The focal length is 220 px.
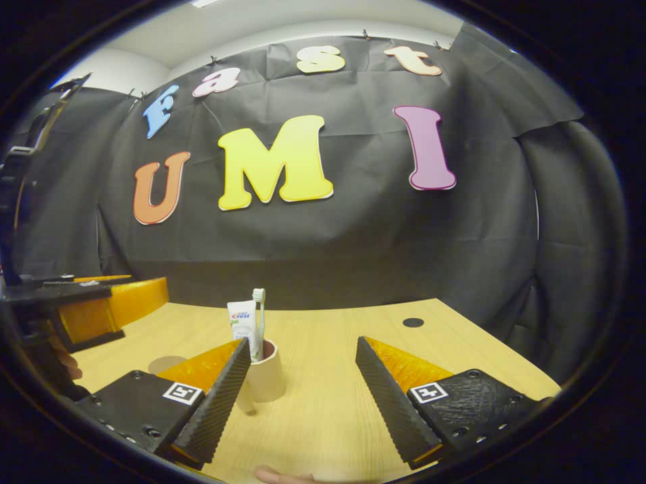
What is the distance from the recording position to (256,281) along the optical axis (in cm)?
60.0

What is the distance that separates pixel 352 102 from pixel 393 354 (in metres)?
0.734

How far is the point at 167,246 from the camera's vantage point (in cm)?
59.8

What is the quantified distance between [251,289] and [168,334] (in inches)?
11.56

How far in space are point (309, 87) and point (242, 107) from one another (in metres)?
0.252

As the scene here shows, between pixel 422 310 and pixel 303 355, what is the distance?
1.129 feet

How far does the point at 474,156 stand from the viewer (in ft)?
1.610

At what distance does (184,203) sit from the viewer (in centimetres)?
60.2

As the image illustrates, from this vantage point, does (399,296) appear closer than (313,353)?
No

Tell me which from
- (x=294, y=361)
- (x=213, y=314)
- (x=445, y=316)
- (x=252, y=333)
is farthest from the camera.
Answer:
(x=213, y=314)

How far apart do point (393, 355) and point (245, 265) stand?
1.812 feet

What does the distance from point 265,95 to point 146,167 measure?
0.578 m

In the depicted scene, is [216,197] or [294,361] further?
[216,197]

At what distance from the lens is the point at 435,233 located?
54.8 centimetres

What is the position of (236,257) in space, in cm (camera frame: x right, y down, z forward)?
(-25.0, 5.1, 59.0)

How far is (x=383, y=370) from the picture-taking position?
0.304ft

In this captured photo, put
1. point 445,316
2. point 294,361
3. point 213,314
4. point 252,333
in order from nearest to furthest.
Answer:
point 252,333 < point 294,361 < point 445,316 < point 213,314

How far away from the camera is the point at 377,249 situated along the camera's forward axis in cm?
56.9

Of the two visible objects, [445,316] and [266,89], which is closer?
[445,316]

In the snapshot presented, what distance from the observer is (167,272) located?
602 mm

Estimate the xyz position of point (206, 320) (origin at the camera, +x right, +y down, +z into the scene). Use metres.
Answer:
(-0.321, 0.251, 0.503)

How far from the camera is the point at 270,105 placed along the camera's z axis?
58.0 cm

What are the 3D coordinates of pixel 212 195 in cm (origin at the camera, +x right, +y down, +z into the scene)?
(-34.3, -16.7, 59.8)
